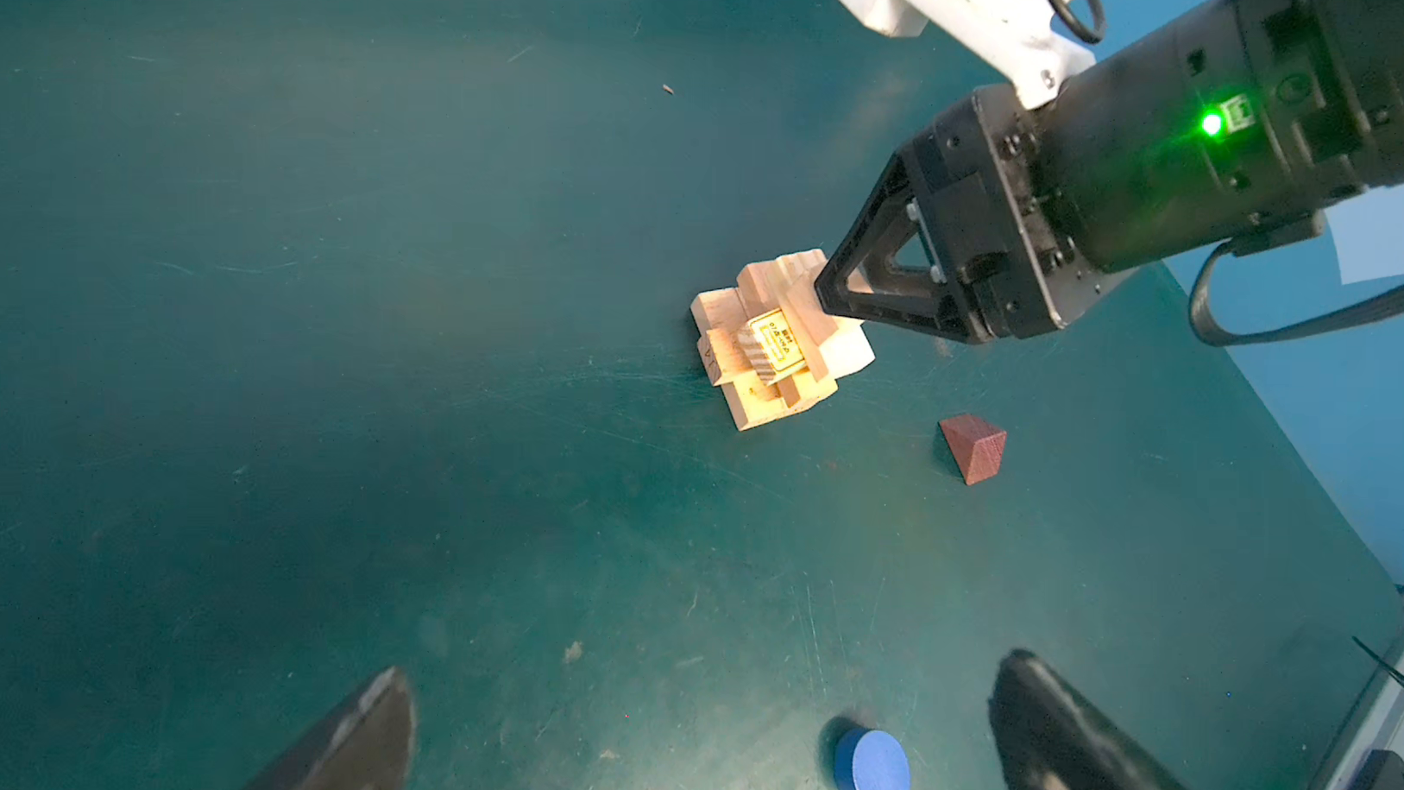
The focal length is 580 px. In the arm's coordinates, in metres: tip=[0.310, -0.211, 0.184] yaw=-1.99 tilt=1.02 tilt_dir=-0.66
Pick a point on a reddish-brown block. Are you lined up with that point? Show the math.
Reddish-brown block: pixel (973, 436)
Spot straight below the gripper: (540, 699)
Error right in the picture: about 0.241 m
Error up in the picture: about 0.129 m
Picture right, in the arm's axes = (cos(yaw), sin(yaw)) = (cos(-1.99), sin(-1.99)) = (-0.407, -0.913)
Picture up, in the arm's axes = (-sin(yaw), cos(yaw)) = (0.913, -0.407)
Move = error right * picture right + error up * picture up = 0.241 * (-0.407, -0.913) + 0.129 * (0.913, -0.407) = (0.020, -0.273) m
New position = tip + move = (0.310, -0.211) + (0.020, -0.273) = (0.330, -0.484) m
Distance to move = sqrt(0.020^2 + (-0.273)^2) = 0.274 m
Lined up (within 0.02 m)? 0.274 >= 0.02, so no
